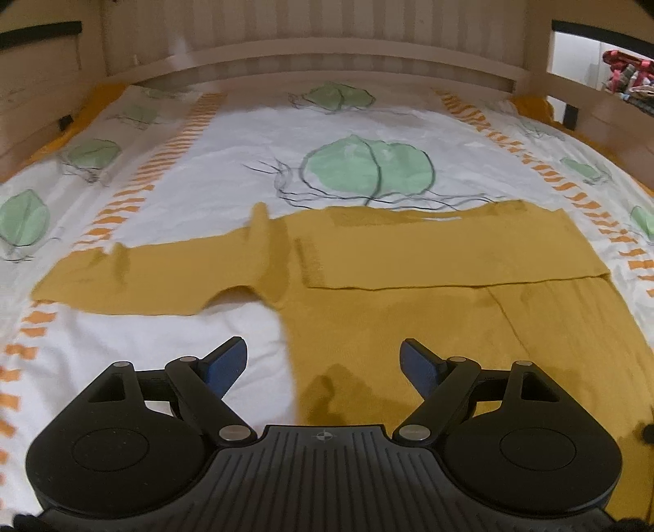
Find which of the mustard-yellow sweater @ (409, 319) and the surface at (244, 468) lies farther from the camera.
Answer:
mustard-yellow sweater @ (409, 319)
What's the z-distance of the wooden bed rail @ (327, 46) from the camera? Use cm.
Answer:
91.3
the depth at the surface at (502, 68)? Use cm.
Answer:
93.8
